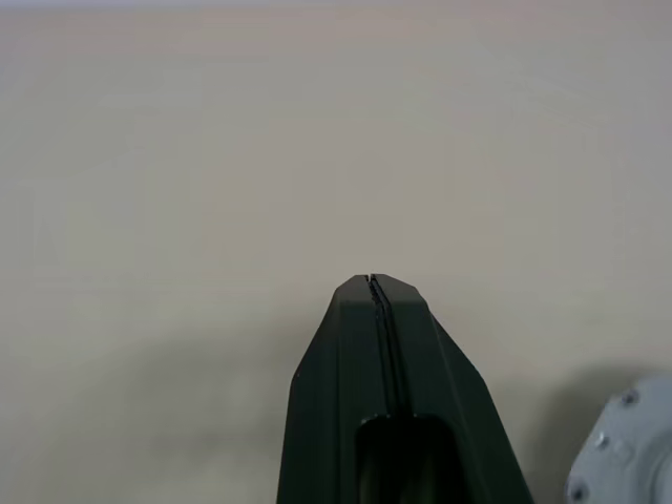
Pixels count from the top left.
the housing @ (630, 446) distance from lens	14 cm
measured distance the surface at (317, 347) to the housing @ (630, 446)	13 cm
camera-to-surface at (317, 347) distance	7 cm
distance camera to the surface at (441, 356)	6 cm
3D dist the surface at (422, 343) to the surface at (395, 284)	2 cm
